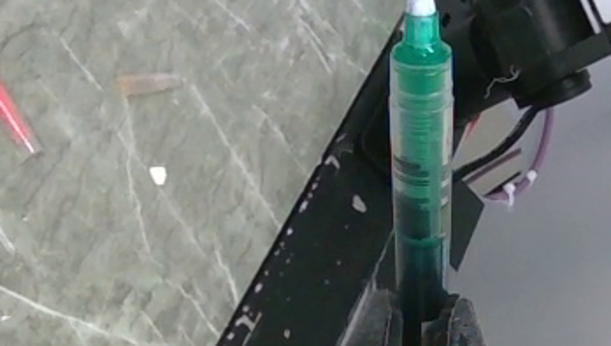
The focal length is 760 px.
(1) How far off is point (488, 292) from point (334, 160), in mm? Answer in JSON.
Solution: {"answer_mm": 151}
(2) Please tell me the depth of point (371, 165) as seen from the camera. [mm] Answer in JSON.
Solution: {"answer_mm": 501}
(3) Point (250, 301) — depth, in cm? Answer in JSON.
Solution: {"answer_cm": 41.9}
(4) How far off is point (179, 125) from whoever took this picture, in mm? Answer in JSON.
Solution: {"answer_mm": 431}
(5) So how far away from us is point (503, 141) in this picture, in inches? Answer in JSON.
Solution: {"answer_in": 22.9}
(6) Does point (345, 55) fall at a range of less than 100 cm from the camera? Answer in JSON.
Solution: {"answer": true}
